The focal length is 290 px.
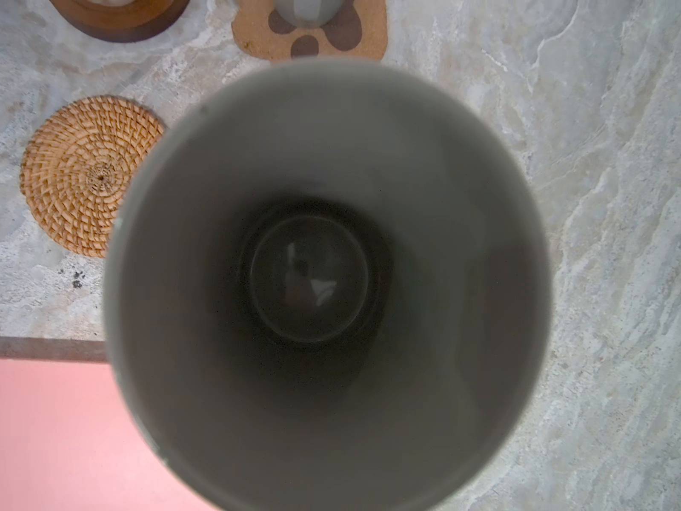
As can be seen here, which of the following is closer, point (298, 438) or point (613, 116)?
point (298, 438)

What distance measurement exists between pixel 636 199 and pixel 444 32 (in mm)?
211

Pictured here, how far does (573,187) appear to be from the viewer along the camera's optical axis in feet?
0.880

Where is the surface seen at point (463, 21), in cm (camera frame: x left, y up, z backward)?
(-9.9, 18.0, -26.3)

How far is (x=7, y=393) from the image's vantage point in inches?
6.64

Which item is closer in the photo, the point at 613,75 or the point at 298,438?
the point at 298,438

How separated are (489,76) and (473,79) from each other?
14 millimetres

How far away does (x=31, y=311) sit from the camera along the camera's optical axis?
179 millimetres

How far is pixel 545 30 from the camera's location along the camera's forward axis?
27.7 cm

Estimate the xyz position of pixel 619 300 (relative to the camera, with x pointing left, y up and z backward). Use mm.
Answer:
(-235, -36, -267)

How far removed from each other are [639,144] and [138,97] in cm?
41.5

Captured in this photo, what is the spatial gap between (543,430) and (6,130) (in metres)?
0.461

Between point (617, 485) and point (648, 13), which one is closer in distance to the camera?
point (617, 485)

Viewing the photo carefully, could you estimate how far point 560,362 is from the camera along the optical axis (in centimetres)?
25.1

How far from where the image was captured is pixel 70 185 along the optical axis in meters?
0.188

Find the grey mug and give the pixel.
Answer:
(307,9)

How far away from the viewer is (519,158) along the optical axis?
0.857 feet

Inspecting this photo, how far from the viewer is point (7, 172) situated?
0.607 ft
